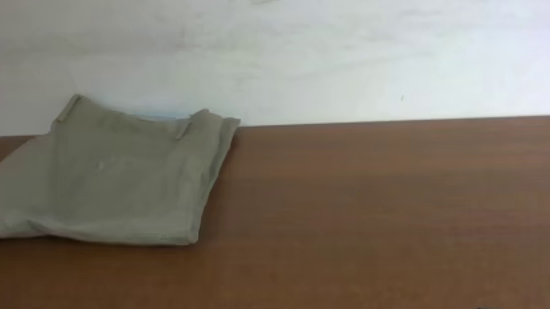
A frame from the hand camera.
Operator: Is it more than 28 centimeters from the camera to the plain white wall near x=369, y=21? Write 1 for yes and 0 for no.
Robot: 1
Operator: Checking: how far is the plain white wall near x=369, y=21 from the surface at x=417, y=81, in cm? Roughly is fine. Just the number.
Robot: 11
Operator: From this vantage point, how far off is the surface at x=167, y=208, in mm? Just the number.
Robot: 419
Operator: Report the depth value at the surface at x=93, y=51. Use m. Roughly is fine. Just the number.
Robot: 0.62
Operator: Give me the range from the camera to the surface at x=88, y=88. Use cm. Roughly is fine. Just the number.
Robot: 64
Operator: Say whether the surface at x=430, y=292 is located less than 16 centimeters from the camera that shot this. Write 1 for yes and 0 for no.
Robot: 0
